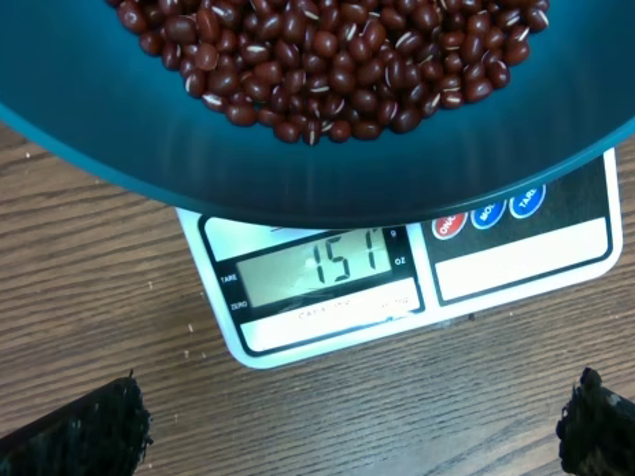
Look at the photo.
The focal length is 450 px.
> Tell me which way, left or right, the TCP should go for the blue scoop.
Left.
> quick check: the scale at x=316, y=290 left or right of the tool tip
Left.
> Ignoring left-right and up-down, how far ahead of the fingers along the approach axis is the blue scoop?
Roughly 2.2 centimetres.
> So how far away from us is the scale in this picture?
Roughly 16.1 centimetres.
